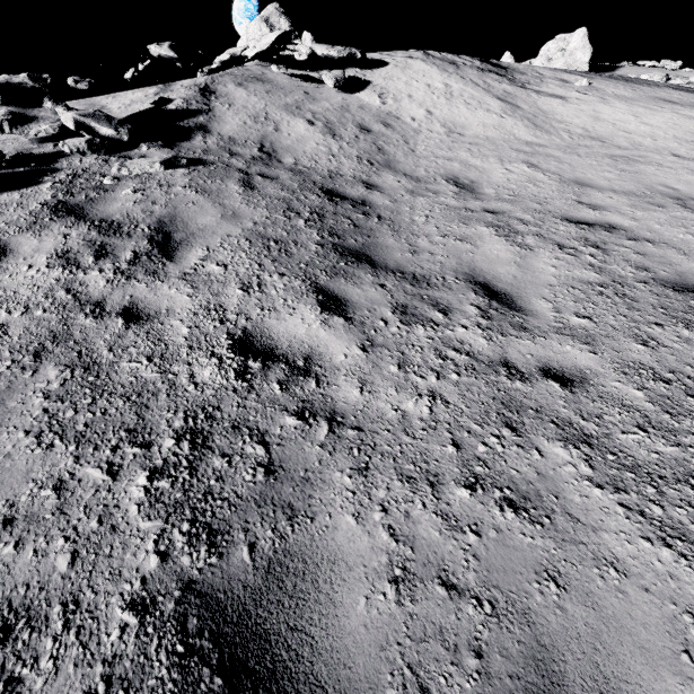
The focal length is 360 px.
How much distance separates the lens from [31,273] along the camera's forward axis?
4.16 metres

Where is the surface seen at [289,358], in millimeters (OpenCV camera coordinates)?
(-525, 103, 3329)

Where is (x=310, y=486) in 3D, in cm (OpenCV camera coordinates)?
(-23, 92, 239)

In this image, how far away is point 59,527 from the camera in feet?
6.97

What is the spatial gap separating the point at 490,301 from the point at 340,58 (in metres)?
12.9

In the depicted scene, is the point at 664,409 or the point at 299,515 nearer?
the point at 299,515

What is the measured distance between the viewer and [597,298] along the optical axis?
4.19 meters

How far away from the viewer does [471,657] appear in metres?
1.71

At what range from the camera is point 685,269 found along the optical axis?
475cm

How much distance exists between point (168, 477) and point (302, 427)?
950mm

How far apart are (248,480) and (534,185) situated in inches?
313

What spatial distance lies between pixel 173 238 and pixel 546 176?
7.60m

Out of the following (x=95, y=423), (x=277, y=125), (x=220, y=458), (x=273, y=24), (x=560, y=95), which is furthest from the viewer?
(x=273, y=24)

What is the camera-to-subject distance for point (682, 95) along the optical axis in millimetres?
13437

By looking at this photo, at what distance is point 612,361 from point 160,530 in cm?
391

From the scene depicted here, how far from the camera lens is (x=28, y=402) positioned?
2.87 metres

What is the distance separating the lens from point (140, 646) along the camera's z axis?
1.71 metres

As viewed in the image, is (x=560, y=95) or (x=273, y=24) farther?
(x=273, y=24)

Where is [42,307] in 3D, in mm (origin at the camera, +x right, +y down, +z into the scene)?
(-3135, -408, 3763)

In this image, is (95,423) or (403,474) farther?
(95,423)

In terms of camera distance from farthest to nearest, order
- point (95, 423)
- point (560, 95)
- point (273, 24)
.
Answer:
point (273, 24), point (560, 95), point (95, 423)

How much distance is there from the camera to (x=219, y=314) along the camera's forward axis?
373 cm

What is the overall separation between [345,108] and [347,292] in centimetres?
883
